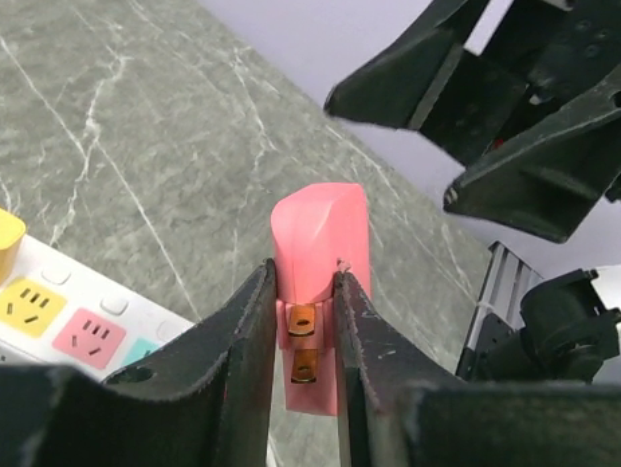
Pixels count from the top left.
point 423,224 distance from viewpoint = 72.1 centimeters
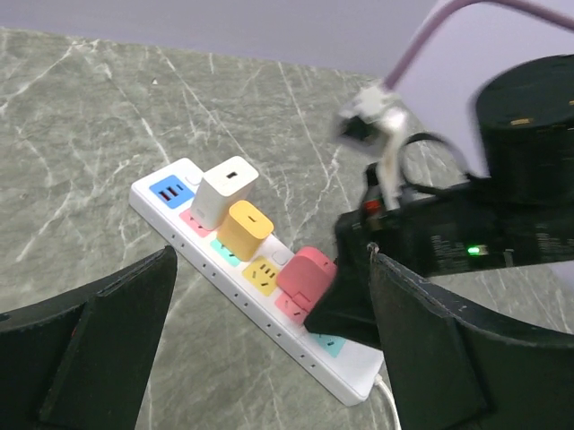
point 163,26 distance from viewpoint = 53.6 centimeters
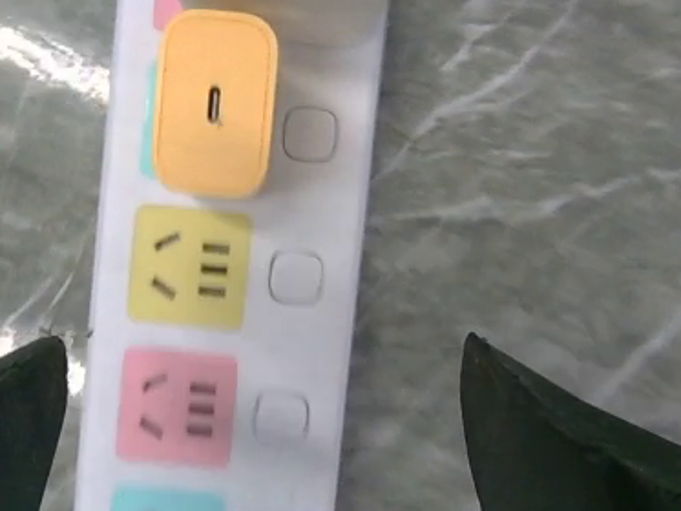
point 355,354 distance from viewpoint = 24.2 centimeters
